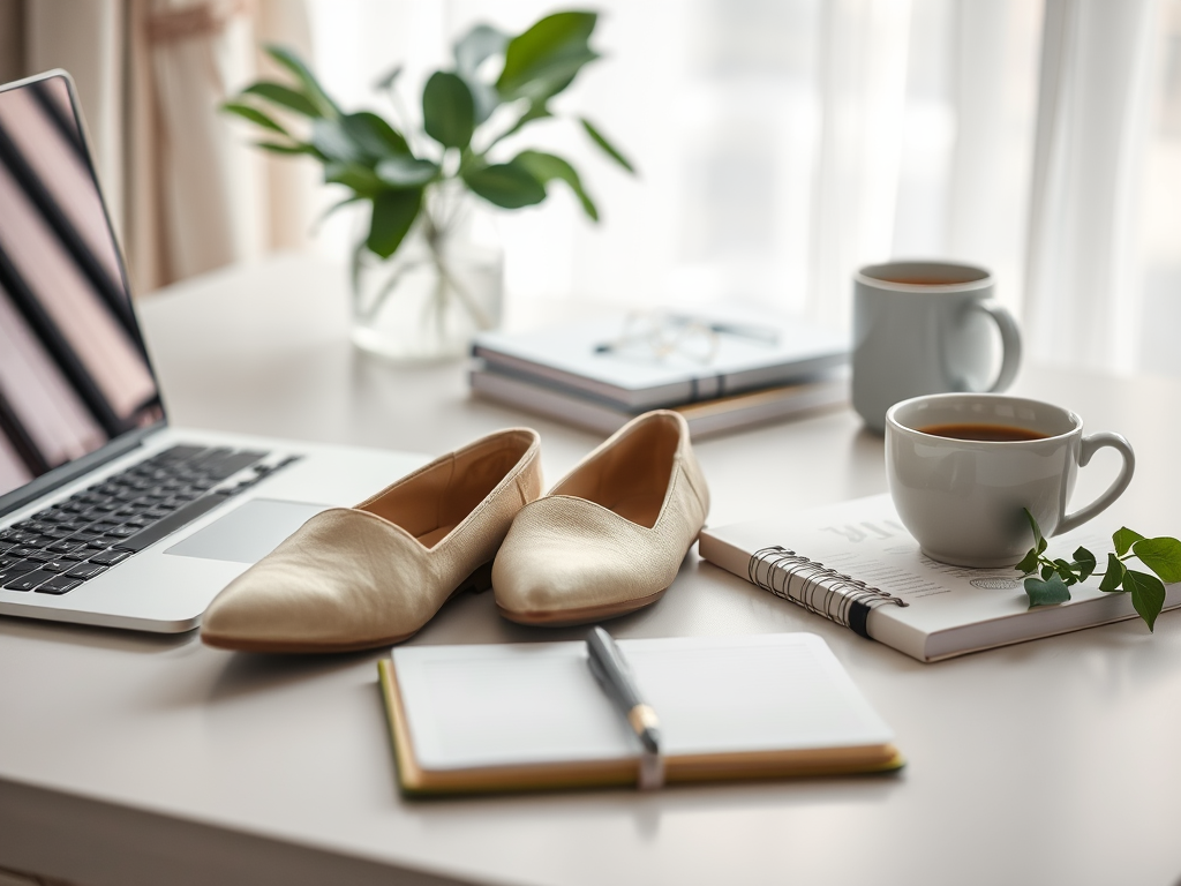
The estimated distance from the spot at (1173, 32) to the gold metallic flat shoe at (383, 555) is 107.6 centimetres.
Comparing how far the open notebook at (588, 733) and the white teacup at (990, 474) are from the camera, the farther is the white teacup.
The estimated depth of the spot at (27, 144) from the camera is 98.2 centimetres.
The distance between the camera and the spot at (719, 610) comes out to 85.8 centimetres.
